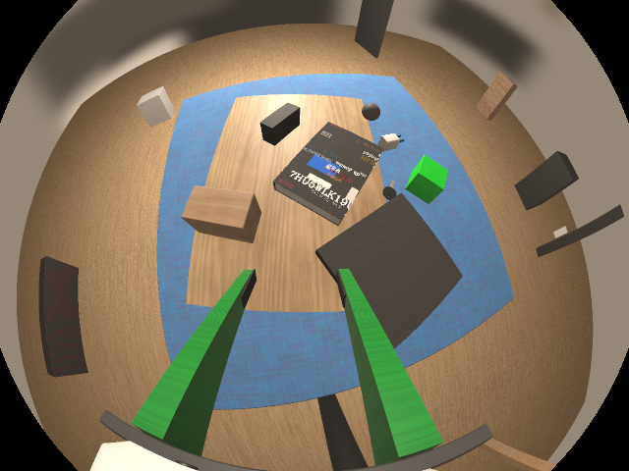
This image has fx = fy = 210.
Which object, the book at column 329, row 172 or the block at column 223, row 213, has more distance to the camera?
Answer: The book
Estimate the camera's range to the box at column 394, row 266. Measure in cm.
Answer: 28.4 centimeters
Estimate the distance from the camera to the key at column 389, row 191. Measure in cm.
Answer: 34.8 centimeters
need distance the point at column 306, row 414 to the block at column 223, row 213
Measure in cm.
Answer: 107.3 centimeters
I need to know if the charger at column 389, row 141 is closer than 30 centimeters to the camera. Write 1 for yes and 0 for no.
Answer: 0
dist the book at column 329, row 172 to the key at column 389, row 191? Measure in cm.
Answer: 11.4 centimeters
